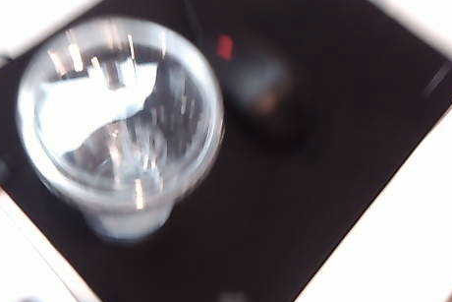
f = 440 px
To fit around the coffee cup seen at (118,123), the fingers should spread 9.9 cm.
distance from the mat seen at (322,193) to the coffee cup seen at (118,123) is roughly 19.6 cm
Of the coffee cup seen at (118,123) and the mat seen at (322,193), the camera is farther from the mat.
